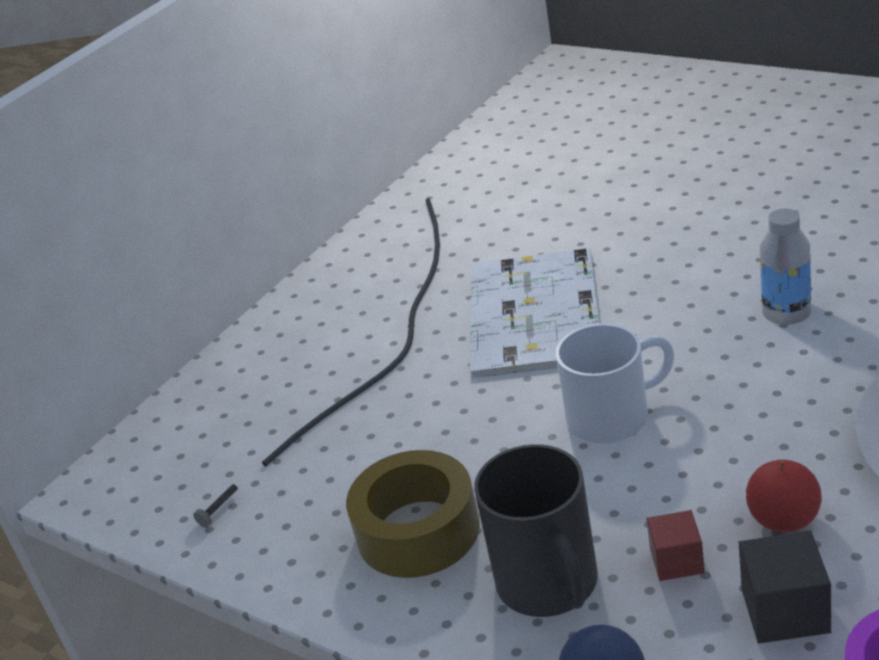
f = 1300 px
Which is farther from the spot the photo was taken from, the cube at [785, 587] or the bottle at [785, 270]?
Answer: the bottle
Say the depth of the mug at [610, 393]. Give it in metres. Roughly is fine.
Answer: 1.2 m
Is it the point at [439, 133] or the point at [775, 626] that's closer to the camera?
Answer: the point at [775, 626]
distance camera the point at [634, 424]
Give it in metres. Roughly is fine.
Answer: 1.2 m
